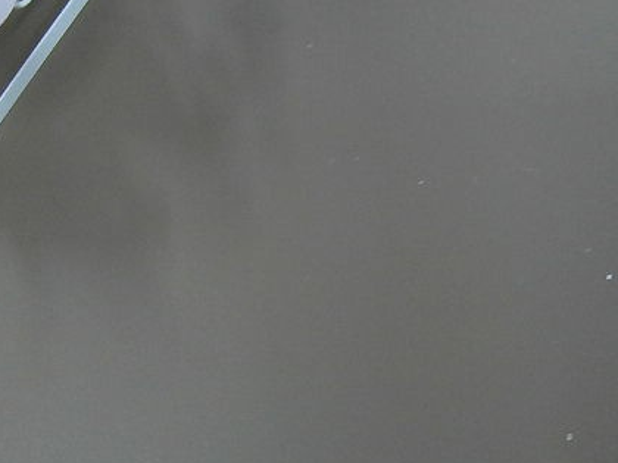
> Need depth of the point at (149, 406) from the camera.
About 41.3 centimeters from the camera.
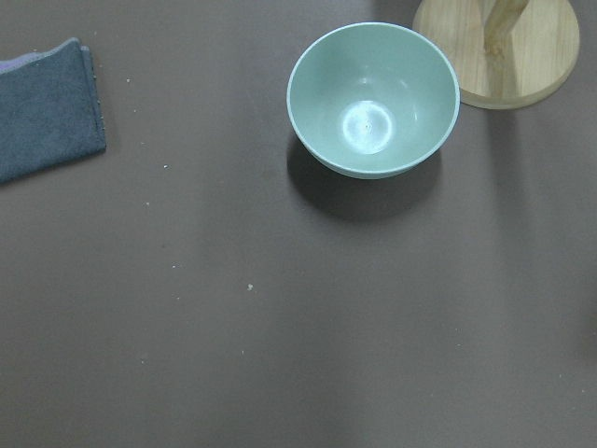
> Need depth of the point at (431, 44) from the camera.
About 34.6 centimeters from the camera.
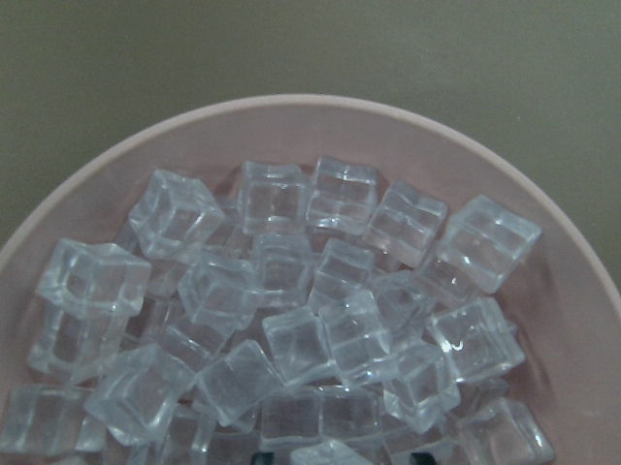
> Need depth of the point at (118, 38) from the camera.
About 24.9 centimeters from the camera.
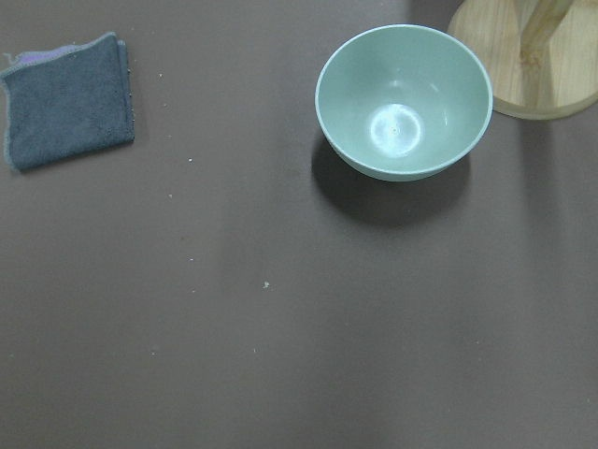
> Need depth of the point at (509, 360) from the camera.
About 32.2 centimeters from the camera.
